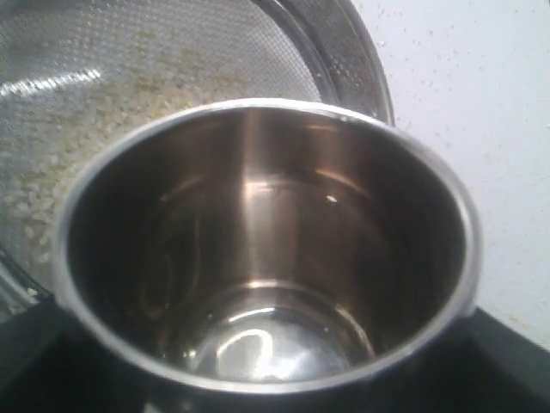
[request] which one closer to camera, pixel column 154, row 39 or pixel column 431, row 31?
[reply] pixel column 154, row 39
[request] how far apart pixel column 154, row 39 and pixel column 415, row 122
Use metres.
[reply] 0.189 meters
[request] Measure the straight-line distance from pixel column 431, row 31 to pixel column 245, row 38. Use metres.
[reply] 0.168 meters
